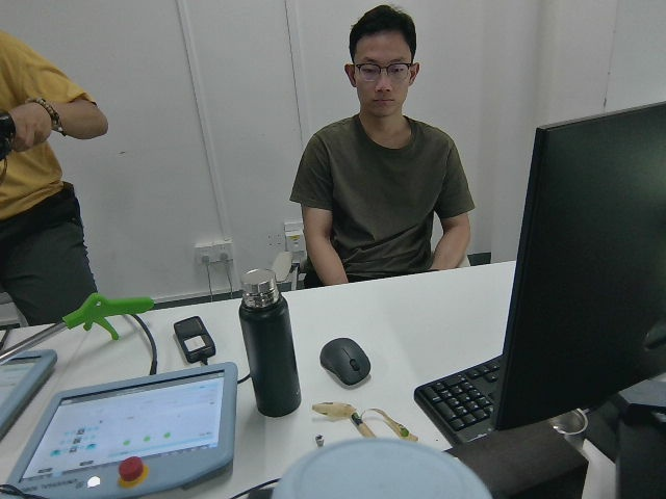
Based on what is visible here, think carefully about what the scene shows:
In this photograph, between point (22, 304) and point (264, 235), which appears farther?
point (264, 235)

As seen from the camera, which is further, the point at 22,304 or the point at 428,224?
the point at 428,224

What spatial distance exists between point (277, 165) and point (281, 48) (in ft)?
1.631

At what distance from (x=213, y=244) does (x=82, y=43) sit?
3.213 ft

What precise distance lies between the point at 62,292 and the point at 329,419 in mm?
844

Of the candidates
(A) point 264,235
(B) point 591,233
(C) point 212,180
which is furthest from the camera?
(A) point 264,235

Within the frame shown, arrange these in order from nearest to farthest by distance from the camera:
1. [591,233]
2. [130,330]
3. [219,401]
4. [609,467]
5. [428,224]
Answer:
1. [591,233]
2. [609,467]
3. [219,401]
4. [130,330]
5. [428,224]

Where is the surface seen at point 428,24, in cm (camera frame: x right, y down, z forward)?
(39.7, -94.5, 203.1)

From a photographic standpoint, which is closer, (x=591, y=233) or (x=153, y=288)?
(x=591, y=233)

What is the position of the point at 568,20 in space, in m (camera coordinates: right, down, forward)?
(0.810, -0.787, 1.656)

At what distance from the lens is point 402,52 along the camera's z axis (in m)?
1.233

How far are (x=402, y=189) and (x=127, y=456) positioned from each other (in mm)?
975

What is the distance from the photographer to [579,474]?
532 mm

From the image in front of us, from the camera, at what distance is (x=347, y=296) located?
3.373 feet

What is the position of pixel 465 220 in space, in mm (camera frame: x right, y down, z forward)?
(393, -81, 1439)

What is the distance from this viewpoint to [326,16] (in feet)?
6.468

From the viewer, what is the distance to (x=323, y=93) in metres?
2.091

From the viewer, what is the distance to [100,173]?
2.102m

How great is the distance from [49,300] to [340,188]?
0.803 metres

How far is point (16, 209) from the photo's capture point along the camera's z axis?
50.87 inches

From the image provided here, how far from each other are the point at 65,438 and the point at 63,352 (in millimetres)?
285

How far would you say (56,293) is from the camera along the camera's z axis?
47.23 inches

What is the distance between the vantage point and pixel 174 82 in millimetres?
1995
